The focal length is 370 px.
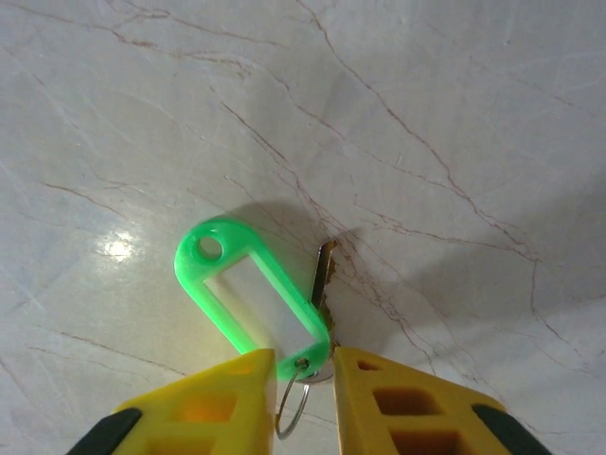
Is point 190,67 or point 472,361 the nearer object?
point 190,67

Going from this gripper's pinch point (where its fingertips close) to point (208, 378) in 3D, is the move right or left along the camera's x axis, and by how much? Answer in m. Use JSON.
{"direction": "left", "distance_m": 0.020}

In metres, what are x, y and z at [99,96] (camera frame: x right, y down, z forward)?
(-0.040, -0.027, 0.074)

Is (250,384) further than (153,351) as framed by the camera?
No

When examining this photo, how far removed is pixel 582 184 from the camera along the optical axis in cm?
8.7

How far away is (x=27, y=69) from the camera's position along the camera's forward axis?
0.235 feet

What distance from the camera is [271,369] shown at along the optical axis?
0.084m

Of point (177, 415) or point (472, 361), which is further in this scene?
point (472, 361)

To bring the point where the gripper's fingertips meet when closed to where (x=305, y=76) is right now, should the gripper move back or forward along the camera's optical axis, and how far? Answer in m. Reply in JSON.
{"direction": "back", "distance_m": 0.018}

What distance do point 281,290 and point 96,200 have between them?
47 millimetres

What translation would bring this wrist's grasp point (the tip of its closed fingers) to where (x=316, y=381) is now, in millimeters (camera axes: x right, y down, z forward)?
(4, 8, 11)

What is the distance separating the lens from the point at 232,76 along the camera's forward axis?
0.243 feet

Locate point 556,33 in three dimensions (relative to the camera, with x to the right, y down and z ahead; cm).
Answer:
(5.2, -3.9, 7.4)

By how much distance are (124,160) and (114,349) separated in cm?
5.0

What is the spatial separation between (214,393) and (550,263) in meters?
0.087

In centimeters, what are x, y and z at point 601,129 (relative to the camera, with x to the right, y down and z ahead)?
(6.8, -2.2, 8.2)

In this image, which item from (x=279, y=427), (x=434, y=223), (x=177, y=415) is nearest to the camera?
(x=177, y=415)

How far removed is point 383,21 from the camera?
72 millimetres

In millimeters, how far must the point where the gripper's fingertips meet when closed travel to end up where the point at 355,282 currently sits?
25

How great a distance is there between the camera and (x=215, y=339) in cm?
9.7

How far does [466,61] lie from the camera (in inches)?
2.97

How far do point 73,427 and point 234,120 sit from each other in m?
0.098

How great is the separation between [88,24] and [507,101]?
8.6 centimetres

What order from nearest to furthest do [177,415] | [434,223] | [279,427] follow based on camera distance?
[177,415]
[434,223]
[279,427]

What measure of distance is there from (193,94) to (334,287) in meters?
0.055

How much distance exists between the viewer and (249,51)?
73 mm

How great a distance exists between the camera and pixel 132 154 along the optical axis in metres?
0.079
